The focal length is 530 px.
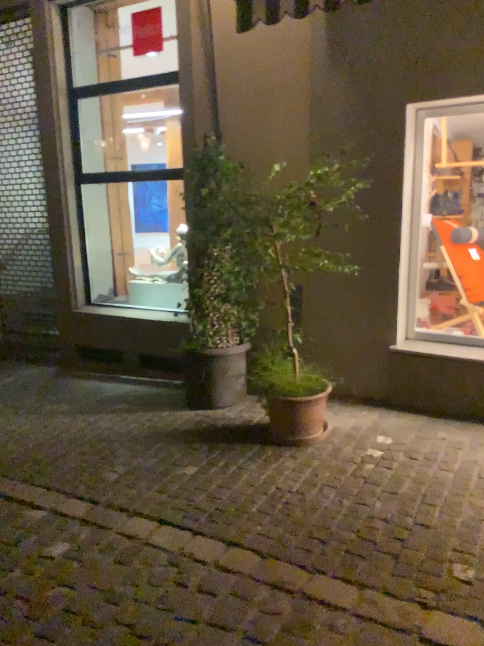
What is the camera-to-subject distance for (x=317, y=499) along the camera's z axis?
114 inches

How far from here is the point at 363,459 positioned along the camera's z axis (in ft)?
10.8

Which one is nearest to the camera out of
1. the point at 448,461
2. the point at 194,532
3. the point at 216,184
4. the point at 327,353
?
the point at 194,532

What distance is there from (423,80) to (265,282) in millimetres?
1776

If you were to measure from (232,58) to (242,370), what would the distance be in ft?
8.40

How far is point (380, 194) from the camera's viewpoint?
4000mm

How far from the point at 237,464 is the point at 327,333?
1.51 metres

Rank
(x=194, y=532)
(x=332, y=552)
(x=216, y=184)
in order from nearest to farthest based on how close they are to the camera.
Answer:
(x=332, y=552) → (x=194, y=532) → (x=216, y=184)

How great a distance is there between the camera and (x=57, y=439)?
3.94m

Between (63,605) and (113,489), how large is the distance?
933mm

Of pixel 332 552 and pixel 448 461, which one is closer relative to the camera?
pixel 332 552

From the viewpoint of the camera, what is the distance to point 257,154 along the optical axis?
4414mm

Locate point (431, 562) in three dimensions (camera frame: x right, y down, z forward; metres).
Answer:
(0.85, 1.11, 2.38)

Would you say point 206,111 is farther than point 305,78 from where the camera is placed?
Yes

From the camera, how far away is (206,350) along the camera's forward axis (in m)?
4.26

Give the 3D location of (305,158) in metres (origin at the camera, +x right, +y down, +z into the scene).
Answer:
(0.51, -1.25, 4.21)

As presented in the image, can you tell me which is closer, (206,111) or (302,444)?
(302,444)

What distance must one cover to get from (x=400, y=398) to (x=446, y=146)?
208cm

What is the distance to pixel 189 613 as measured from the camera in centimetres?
219

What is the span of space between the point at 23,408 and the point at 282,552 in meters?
2.93

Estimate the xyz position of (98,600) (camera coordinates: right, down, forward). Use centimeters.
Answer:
(-61, 122, 228)

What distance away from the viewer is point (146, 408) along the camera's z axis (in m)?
4.38

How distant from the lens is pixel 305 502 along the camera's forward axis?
2.89 metres
